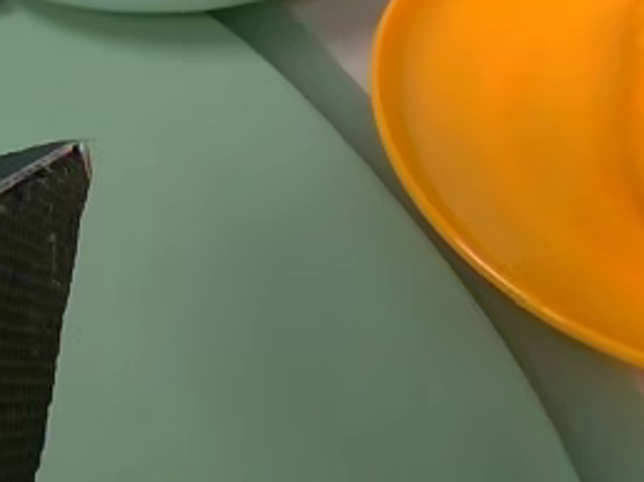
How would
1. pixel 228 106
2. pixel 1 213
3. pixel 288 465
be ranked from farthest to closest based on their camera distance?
pixel 228 106 → pixel 288 465 → pixel 1 213

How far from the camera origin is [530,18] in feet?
0.983

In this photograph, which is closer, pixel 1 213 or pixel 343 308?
pixel 1 213

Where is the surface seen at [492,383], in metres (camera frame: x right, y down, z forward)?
(0.038, 0.031, 0.224)

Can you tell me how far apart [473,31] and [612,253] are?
0.287 ft

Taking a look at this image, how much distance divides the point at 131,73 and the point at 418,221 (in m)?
0.098

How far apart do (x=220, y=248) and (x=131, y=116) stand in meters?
0.055

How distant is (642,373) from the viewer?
0.228 meters

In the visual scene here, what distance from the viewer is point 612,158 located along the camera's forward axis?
10.40 inches

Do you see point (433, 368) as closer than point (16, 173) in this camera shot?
No

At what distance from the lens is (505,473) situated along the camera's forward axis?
0.211m

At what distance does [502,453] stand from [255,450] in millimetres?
52

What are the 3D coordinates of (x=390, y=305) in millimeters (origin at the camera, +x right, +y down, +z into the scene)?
(16, 15, 237)

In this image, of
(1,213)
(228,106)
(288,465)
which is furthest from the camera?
(228,106)

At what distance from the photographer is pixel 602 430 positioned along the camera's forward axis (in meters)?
0.218

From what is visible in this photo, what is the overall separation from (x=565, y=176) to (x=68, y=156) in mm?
187

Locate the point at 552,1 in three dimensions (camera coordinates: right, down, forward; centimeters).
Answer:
(7.3, -7.6, 30.5)

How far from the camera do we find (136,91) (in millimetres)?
283

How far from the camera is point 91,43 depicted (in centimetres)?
29.7

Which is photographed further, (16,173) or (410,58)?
(410,58)

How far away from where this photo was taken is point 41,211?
3.47 inches

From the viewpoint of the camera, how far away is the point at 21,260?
8.3cm

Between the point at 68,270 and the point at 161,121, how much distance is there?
184 mm
